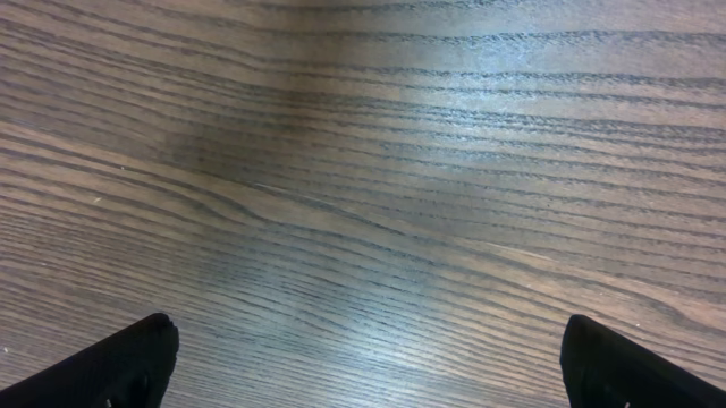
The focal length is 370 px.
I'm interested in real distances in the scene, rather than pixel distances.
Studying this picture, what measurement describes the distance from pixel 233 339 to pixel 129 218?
7.4 centimetres

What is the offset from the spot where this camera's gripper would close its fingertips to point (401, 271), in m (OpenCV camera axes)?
(0.017, -0.004, 0.070)

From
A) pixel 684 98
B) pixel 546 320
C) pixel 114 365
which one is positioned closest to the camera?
pixel 114 365

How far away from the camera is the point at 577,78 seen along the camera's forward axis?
0.138 m

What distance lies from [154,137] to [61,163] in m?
0.044

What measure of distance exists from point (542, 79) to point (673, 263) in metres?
0.101

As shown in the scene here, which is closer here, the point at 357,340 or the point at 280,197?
the point at 280,197

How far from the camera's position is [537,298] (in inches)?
6.56

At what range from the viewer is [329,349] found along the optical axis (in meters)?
0.179

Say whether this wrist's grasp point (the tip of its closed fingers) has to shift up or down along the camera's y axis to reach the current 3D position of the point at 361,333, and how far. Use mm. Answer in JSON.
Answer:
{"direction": "down", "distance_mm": 28}

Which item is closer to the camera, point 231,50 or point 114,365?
point 114,365

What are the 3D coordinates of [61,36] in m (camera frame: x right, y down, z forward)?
(-0.116, -0.064, 0.140)

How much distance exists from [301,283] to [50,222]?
0.115 m

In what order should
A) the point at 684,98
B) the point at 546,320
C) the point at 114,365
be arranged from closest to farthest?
the point at 114,365, the point at 684,98, the point at 546,320

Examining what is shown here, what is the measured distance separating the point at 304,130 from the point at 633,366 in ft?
0.407

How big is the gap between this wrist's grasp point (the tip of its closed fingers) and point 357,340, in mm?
87

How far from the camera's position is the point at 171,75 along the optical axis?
5.61 inches

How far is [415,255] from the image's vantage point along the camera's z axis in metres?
0.162

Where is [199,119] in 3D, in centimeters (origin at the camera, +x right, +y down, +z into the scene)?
(-6.6, -3.4, 14.7)

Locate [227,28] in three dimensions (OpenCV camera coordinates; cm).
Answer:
(-5.1, -6.6, 13.7)

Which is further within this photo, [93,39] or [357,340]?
[357,340]

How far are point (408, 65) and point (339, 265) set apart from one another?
0.089 metres

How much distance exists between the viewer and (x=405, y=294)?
0.168 meters

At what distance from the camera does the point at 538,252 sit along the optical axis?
0.160 metres

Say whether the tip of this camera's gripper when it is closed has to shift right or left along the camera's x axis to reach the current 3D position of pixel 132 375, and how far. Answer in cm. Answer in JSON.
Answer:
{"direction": "left", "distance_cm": 4.6}

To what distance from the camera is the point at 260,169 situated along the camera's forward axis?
6.02 inches

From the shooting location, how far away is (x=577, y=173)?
0.149m
